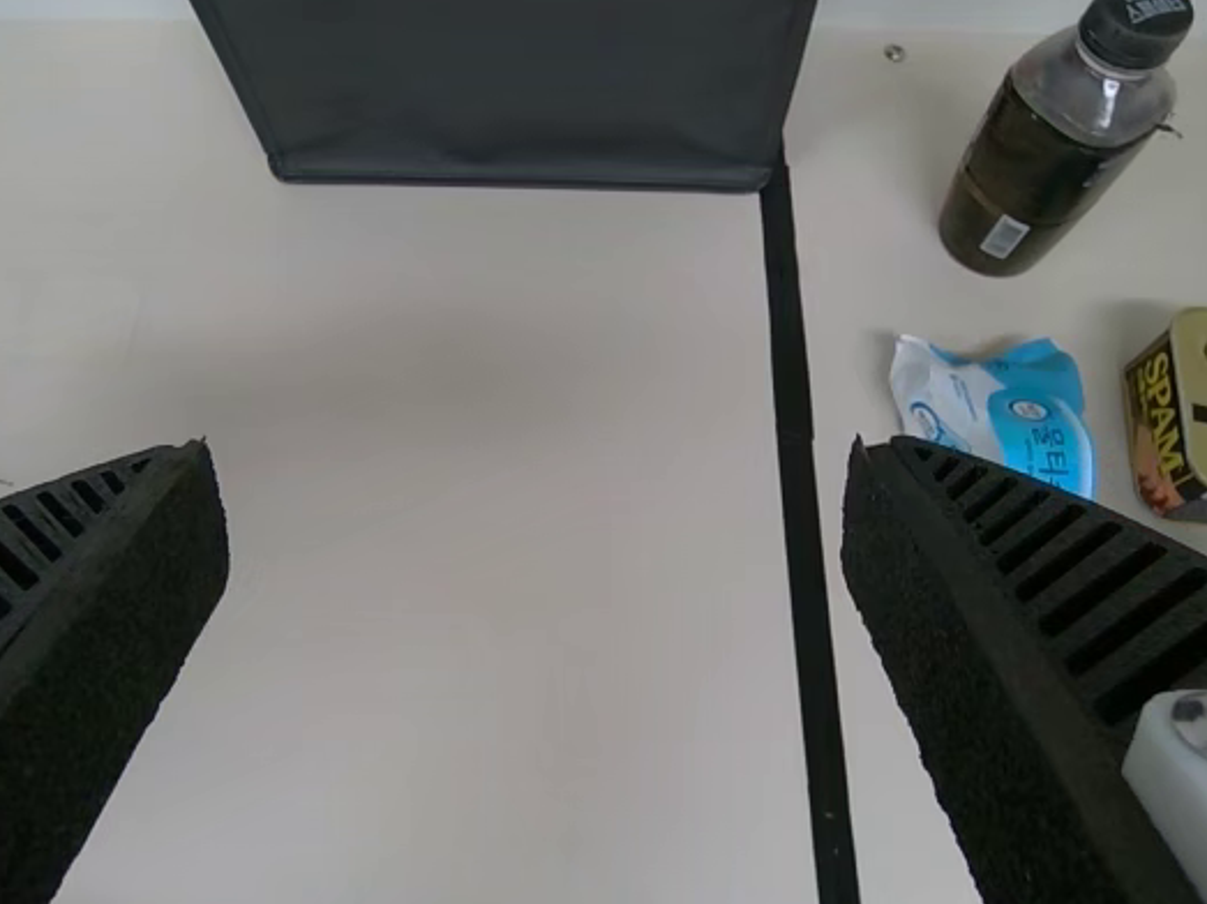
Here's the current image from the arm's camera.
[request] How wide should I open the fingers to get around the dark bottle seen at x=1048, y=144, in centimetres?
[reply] 7 centimetres
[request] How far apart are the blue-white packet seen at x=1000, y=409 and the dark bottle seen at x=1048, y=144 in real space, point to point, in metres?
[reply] 0.13 metres
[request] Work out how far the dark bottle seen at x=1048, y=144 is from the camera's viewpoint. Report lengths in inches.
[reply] 17 inches
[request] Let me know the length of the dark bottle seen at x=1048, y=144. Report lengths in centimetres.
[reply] 17 centimetres
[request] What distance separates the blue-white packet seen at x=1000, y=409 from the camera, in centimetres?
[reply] 43 centimetres
